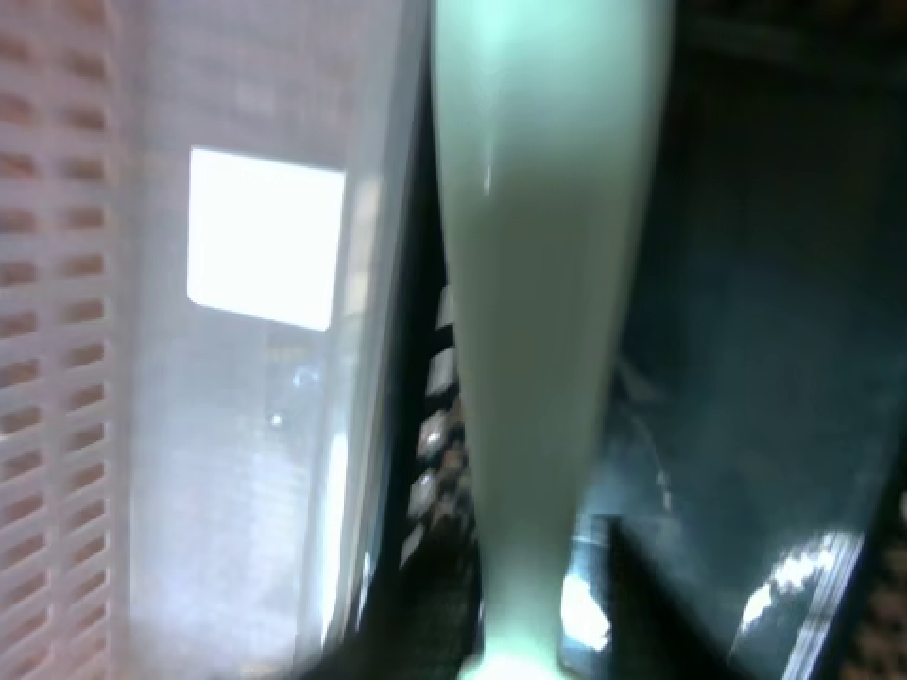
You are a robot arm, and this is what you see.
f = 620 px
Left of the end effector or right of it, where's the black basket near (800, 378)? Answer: Right
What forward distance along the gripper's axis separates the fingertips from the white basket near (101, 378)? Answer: Approximately 10.1 centimeters
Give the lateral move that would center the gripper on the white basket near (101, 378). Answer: Left 14.0 centimeters
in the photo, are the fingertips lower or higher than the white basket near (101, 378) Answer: Lower
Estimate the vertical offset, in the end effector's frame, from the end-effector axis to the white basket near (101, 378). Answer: Down 2.3 centimeters
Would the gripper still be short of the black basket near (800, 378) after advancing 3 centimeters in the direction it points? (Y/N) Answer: Y
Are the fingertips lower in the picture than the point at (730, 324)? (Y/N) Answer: Y
